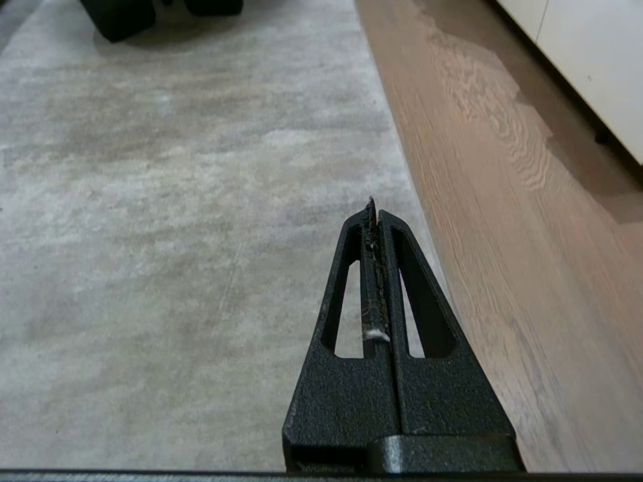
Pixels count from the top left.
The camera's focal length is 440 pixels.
Which is closer: the point at (x=558, y=131), the point at (x=587, y=416)?
The point at (x=587, y=416)
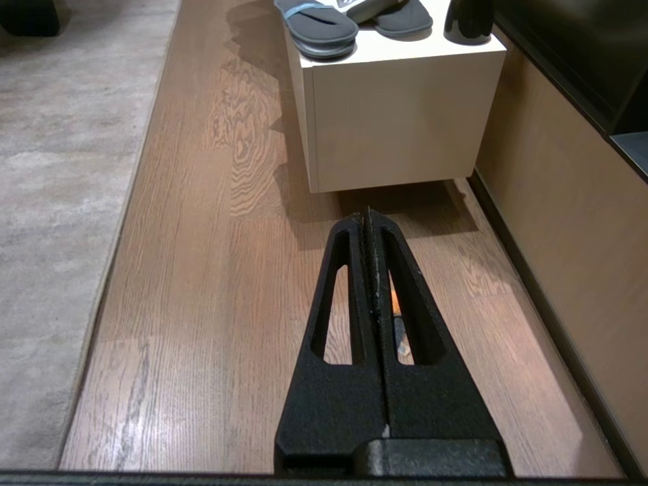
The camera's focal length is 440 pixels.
Which is closer: the point at (x=229, y=312), the point at (x=343, y=63)?
The point at (x=343, y=63)
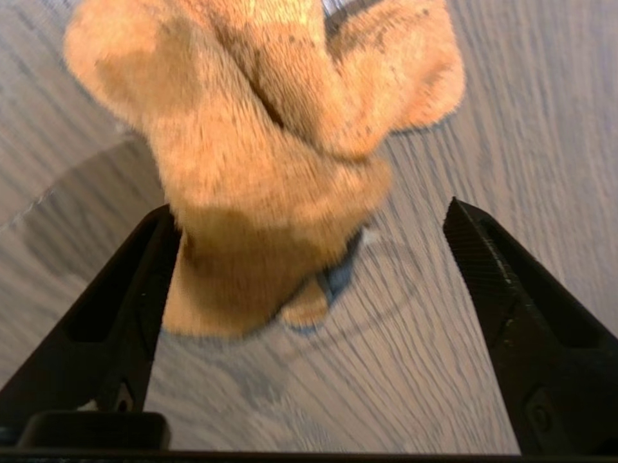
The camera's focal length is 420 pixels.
Which is closer: the point at (x=425, y=327), the point at (x=51, y=200)?
The point at (x=51, y=200)
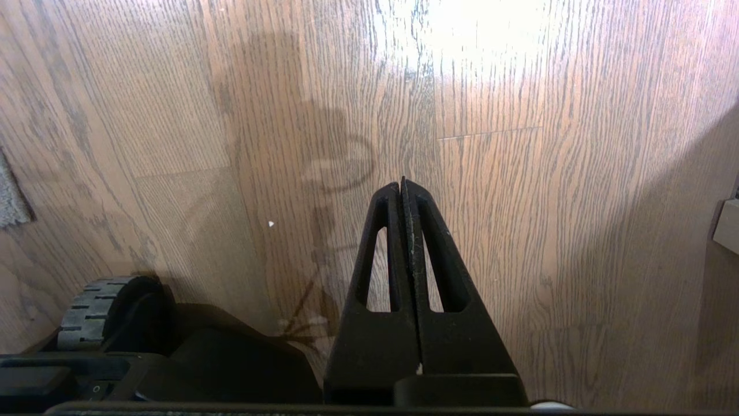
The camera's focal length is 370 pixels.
Which is closer: the point at (x=652, y=375), the point at (x=667, y=255)?
The point at (x=667, y=255)
